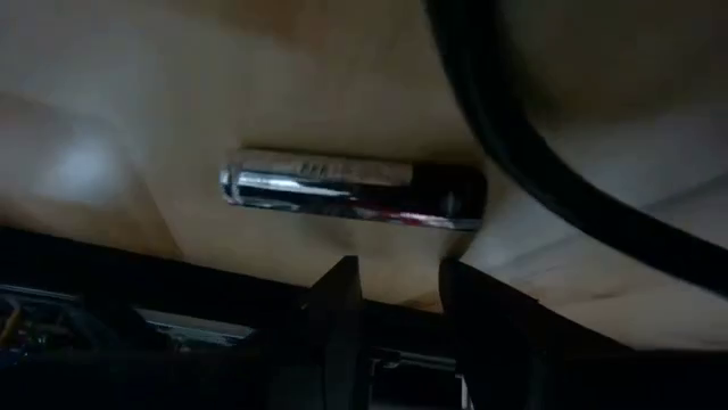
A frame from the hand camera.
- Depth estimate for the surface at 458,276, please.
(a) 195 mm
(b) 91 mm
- (b)
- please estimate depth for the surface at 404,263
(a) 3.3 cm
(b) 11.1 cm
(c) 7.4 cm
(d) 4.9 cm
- (b)
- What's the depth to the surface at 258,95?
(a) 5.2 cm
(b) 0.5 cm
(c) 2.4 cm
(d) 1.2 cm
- (a)
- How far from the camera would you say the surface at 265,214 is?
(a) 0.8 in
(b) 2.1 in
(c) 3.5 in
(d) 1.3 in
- (c)
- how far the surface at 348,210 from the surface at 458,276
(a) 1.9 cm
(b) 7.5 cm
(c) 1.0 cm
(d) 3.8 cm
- (d)
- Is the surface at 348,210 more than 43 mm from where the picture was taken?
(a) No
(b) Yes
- (b)
